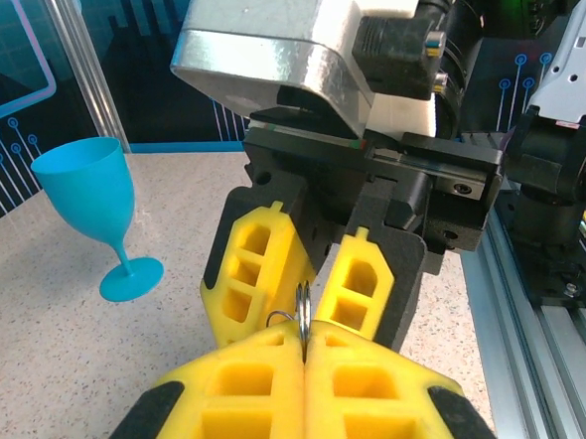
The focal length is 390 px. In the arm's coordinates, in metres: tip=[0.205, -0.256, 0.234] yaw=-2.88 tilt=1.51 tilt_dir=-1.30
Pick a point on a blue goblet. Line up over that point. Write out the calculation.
Blue goblet: pixel (84, 178)
Where the gripper would land: below the picture
Gap right in the picture ≈ -0.210 m
Gap up in the picture ≈ 0.246 m
Picture right, in the arm's axes = (cos(yaw), sin(yaw)) = (cos(-2.88), sin(-2.88)) = (-0.966, -0.259)
Picture up, in the arm's axes = (-sin(yaw), cos(yaw)) = (0.259, -0.966)
Move = gap right * picture right + gap up * picture up = -0.210 * (-0.966, -0.259) + 0.246 * (0.259, -0.966) = (0.267, -0.183) m
New position = tip + move = (0.205, -0.256) + (0.267, -0.183) = (0.472, -0.439) m
Distance to move = sqrt(0.267^2 + (-0.183)^2) = 0.324 m
Lined up to begin with (within 0.02 m)? 0.324 >= 0.02, so no
